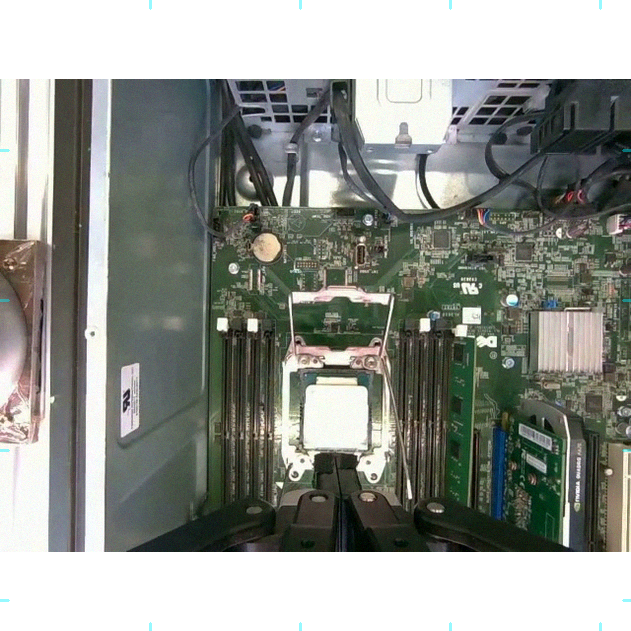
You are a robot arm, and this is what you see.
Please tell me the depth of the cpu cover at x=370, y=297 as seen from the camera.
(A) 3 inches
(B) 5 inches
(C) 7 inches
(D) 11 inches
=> (D) 11 inches
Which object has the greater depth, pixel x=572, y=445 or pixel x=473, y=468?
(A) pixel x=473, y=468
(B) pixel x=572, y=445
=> (A) pixel x=473, y=468
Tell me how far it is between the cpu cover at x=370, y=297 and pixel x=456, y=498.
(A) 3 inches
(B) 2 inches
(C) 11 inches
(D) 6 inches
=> (D) 6 inches
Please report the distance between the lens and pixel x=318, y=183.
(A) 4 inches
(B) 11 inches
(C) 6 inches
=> (B) 11 inches
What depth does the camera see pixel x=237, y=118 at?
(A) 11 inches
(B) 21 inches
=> (A) 11 inches
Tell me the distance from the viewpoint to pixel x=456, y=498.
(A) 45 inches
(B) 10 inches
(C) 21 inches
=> (B) 10 inches
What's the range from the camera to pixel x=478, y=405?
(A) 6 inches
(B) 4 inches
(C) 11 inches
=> (C) 11 inches
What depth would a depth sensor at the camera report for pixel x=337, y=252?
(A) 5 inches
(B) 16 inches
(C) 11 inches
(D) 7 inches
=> (C) 11 inches
